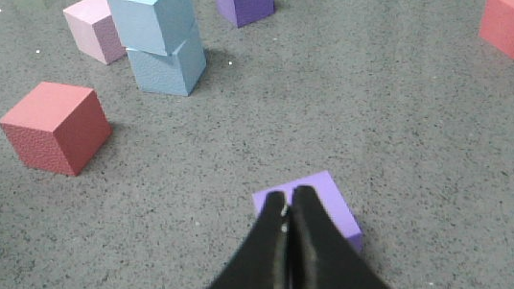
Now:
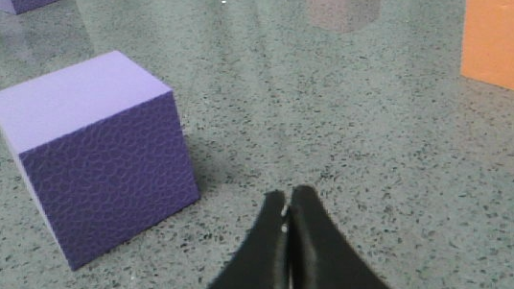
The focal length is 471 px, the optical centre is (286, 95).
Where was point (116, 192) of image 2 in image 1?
hidden
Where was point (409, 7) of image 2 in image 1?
out of view
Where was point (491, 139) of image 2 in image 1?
out of view
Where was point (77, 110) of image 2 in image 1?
hidden
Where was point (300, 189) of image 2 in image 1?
on the gripper
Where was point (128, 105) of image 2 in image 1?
hidden
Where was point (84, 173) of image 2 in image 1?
hidden
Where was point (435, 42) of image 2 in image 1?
out of view
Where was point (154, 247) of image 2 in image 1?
out of view
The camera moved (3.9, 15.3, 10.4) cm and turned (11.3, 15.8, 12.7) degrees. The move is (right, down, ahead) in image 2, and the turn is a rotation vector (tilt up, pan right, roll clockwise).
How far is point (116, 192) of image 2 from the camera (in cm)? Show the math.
In image 1: hidden, so can't triangulate
Estimated depth ~ 19.5 cm
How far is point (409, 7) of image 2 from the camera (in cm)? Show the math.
In image 1: out of view, so can't triangulate
Estimated depth ~ 42.5 cm
